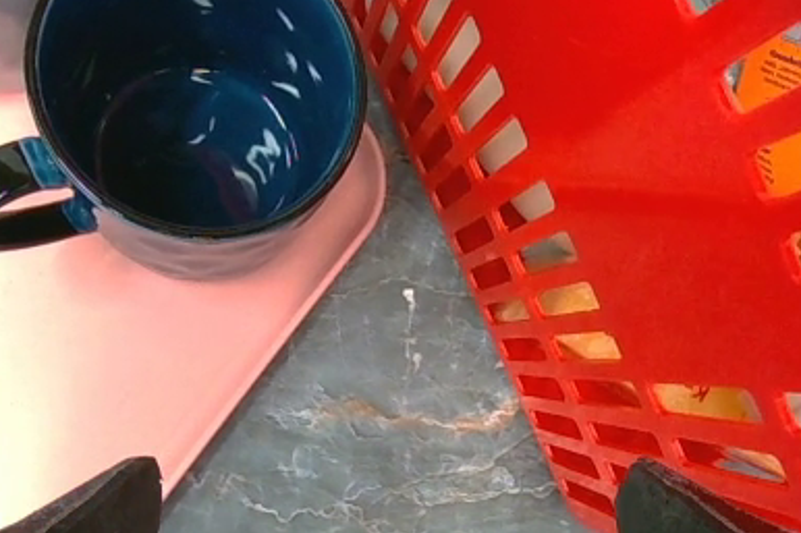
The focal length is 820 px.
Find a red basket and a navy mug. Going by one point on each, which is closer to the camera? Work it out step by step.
Red basket: at (665, 318), depth ≈ 18.8 cm
Navy mug: at (196, 59), depth ≈ 27.9 cm
Comparison: 18.8 < 27.9
Answer: red basket
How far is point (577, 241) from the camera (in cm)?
21.2
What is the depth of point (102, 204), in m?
0.21
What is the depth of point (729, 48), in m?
0.13
